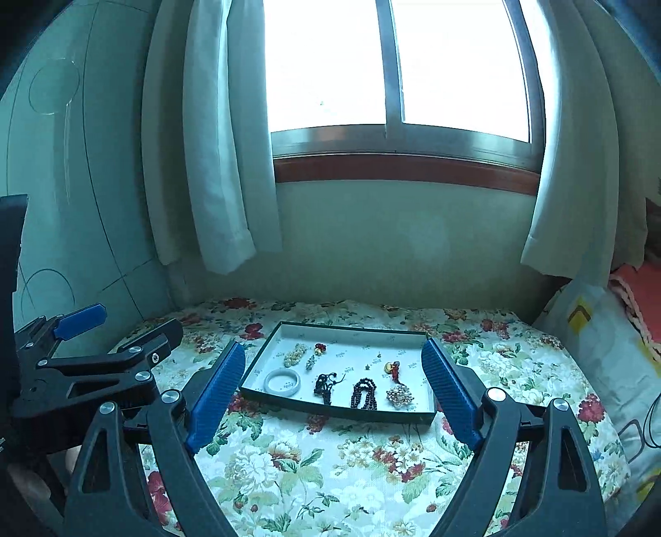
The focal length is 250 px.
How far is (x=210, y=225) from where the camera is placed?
527 millimetres

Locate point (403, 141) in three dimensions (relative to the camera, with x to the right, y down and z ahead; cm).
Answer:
(21.2, -41.0, 66.9)

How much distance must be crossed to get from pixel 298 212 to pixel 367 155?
0.25 metres

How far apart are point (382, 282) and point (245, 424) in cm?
53.9

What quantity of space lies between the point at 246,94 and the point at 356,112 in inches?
14.10

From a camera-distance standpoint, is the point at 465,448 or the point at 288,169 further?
the point at 288,169

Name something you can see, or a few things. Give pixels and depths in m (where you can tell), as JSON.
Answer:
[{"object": "crystal brooch", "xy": [400, 395], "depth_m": 0.384}, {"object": "pillow", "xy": [612, 359]}, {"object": "dark red bead string", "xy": [364, 393]}, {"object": "black cord pendant", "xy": [324, 385]}, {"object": "white bangle", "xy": [282, 381]}]

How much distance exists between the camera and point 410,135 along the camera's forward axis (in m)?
0.66

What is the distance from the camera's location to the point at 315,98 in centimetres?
67.7

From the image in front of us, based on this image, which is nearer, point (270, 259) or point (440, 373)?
point (440, 373)

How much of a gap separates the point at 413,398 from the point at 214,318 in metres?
0.57

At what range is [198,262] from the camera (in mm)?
811

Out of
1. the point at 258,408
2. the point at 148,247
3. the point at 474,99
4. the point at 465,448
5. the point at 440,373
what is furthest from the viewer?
the point at 148,247

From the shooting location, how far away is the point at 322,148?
2.463ft

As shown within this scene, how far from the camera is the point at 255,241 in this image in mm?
639

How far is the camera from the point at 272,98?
2.264 ft

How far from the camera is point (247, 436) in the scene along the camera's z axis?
326mm

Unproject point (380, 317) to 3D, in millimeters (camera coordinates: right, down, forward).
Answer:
(120, 105, 635)
